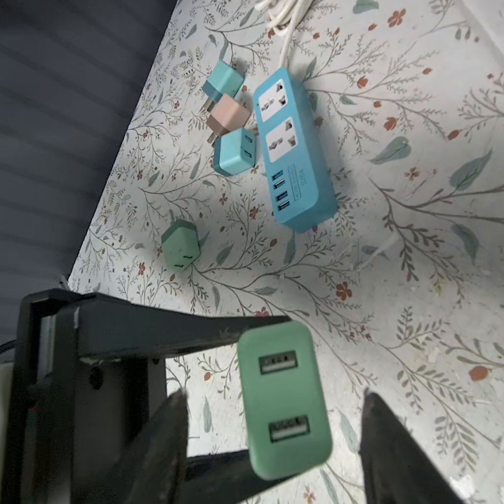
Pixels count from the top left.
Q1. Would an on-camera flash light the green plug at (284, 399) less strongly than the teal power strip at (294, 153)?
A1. no

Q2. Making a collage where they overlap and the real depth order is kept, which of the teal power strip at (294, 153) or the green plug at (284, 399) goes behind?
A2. the teal power strip

